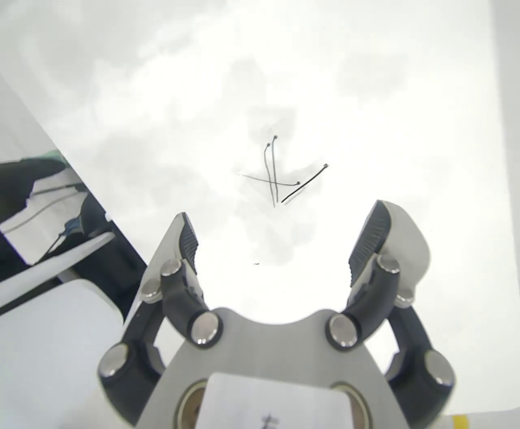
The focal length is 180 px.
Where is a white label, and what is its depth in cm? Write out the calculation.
Location: (235, 401)
Opposite edges: (202, 400), (349, 400)
Size in pixels = 349 − 202 = 147 px
Real size ≈ 3.5 cm
Depth = focal length × real size ÷ size in pixels = 180 × 3.5 ÷ 147 = 4.3 cm
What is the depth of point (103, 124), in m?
0.274
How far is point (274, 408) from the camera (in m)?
0.042
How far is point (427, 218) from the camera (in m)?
0.266
